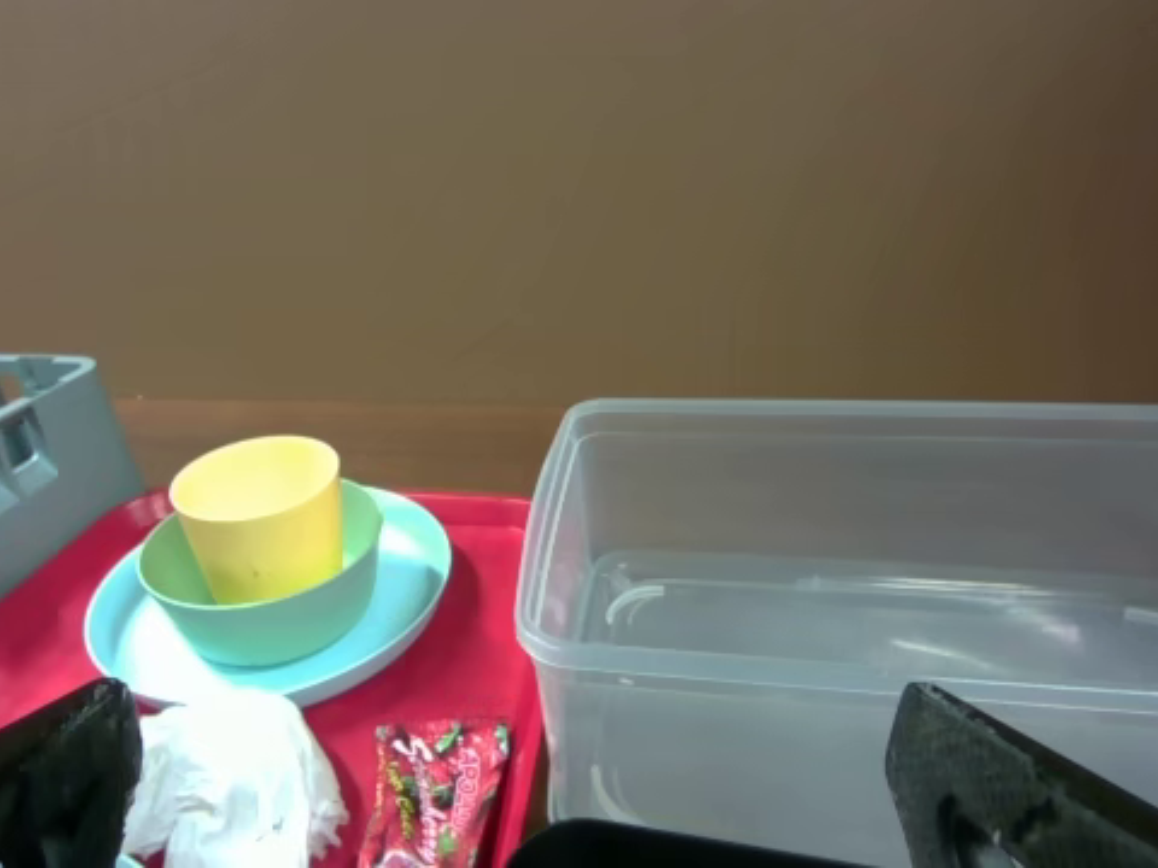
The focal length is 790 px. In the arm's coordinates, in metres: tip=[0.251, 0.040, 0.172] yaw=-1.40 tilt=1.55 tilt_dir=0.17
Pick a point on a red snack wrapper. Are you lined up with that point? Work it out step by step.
Red snack wrapper: pixel (442, 758)
Going straight down, the gripper lands: below the picture
Error right in the picture ≈ -0.038 m
Error up in the picture ≈ 0.151 m
Picture right, in the arm's axes = (cos(yaw), sin(yaw)) = (cos(-1.40), sin(-1.40)) = (0.170, -0.985)
Picture up, in the arm's axes = (-sin(yaw), cos(yaw)) = (0.985, 0.170)
Move = error right · picture right + error up · picture up = -0.038 · (0.170, -0.985) + 0.151 · (0.985, 0.170) = (0.142, 0.063) m
Target = tip + move = (0.251, 0.040) + (0.142, 0.063) = (0.393, 0.103) m
Distance to move = √(0.142² + 0.063²) = 0.155 m
Lined up (within 0.02 m)? 0.155 ≥ 0.02, so no
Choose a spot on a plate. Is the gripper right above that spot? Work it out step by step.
Plate: pixel (143, 654)
Going straight down, the gripper lands: below the picture
Error right in the picture ≈ -0.191 m
Error up in the picture ≈ 0.223 m
Picture right, in the arm's axes = (cos(yaw), sin(yaw)) = (cos(-1.40), sin(-1.40)) = (0.170, -0.985)
Picture up, in the arm's axes = (-sin(yaw), cos(yaw)) = (0.985, 0.170)
Move = error right · picture right + error up · picture up = -0.191 · (0.170, -0.985) + 0.223 · (0.985, 0.170) = (0.187, 0.226) m
Target = tip + move = (0.251, 0.040) + (0.187, 0.226) = (0.438, 0.266) m
Distance to move = √(0.187² + 0.226²) = 0.293 m
Lined up (within 0.02 m)? 0.293 ≥ 0.02, so no
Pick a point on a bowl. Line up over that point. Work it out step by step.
Bowl: pixel (271, 630)
Going straight down, the gripper lands: below the picture
Error right in the picture ≈ -0.115 m
Error up in the picture ≈ 0.198 m
Picture right, in the arm's axes = (cos(yaw), sin(yaw)) = (cos(-1.40), sin(-1.40)) = (0.170, -0.985)
Picture up, in the arm's axes = (-sin(yaw), cos(yaw)) = (0.985, 0.170)
Move = error right · picture right + error up · picture up = -0.115 · (0.170, -0.985) + 0.198 · (0.985, 0.170) = (0.175, 0.147) m
Target = tip + move = (0.251, 0.040) + (0.175, 0.147) = (0.426, 0.187) m
Distance to move = √(0.175² + 0.147²) = 0.229 m
Lined up to begin with (within 0.02 m)? 0.229 ≥ 0.02, so no
